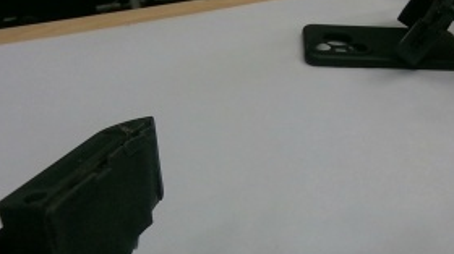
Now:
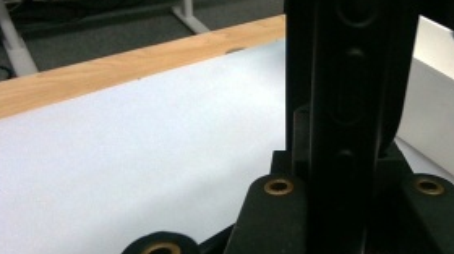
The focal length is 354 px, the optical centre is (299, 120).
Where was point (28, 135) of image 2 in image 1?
[212, 21]
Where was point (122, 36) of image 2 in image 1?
hidden
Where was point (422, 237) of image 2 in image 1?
on the gripper
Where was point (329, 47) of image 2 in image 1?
moved
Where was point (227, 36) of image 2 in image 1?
out of view
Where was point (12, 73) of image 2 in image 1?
hidden
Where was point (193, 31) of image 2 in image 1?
hidden
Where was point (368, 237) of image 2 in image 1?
on the gripper
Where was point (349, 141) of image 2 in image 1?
moved
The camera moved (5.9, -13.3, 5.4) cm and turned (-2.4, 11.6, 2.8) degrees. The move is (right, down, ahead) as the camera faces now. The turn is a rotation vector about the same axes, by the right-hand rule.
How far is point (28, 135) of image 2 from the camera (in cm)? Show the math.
Match in image 1: (212, 21)
Lens distortion: small
Corrected for the turn = (212, 21) rotated by (2.4, -11.6, -2.8) degrees = (123, 3)
Disparity in y = 3 - 135 = -132 px
Pixels from centre = 3 - 120 = -117 px
Depth = (focal length * move down - pixels from centre * move ahead) / disparity = (354 * (-13.3) - (-117) * 5.4) / (-132) = (-4708.2 - (-631.8)) / (-132) = -4076.4 / (-132) = 30.9 cm
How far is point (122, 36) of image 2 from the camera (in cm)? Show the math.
Match in image 1: hidden, so can't triangulate
Estimated depth: about 167.5 cm
